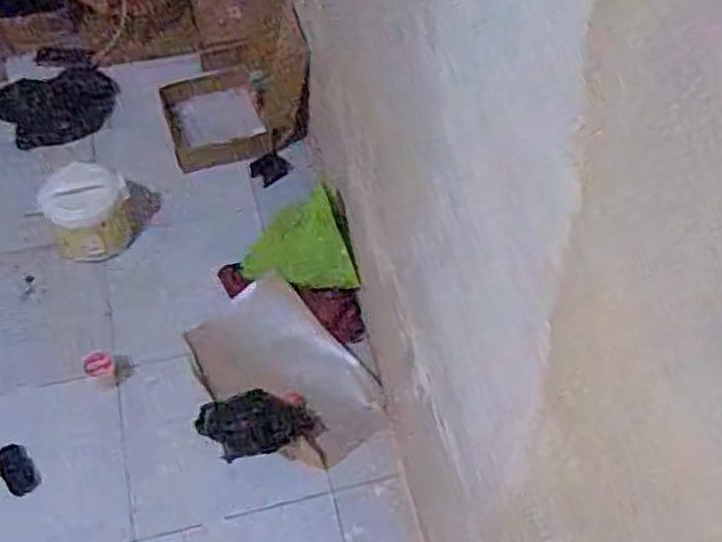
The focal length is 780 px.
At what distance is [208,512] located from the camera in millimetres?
1660

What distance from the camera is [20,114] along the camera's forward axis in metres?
2.430

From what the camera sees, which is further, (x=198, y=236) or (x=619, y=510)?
(x=198, y=236)

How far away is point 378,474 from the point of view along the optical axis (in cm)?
162.3

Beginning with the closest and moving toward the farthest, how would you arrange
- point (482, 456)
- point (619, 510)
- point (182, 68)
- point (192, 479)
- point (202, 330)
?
1. point (619, 510)
2. point (482, 456)
3. point (192, 479)
4. point (202, 330)
5. point (182, 68)

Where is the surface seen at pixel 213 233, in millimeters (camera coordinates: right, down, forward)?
(-371, -94, 1971)

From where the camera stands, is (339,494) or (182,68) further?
(182,68)

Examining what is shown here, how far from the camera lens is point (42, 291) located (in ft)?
6.348

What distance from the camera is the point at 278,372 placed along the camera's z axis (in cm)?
179.0

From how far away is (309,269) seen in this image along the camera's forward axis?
1.780 meters

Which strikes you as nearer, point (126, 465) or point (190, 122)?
point (126, 465)

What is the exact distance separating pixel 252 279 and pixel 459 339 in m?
0.547

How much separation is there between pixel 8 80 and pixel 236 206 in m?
0.913

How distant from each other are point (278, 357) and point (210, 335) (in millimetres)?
178

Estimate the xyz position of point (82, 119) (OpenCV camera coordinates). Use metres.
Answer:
(-0.826, -0.450, 2.318)

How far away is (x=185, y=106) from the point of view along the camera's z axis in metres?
2.214

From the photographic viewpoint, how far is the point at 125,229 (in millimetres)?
1962

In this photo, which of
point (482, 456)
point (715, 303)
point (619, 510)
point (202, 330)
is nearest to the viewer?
point (715, 303)

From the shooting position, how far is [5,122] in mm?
2400

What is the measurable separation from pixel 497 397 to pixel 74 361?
3.309ft

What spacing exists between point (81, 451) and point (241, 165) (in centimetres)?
84.8

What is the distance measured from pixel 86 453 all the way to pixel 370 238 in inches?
31.54

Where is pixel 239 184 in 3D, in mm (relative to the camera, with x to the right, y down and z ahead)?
(-329, -233, 2120)
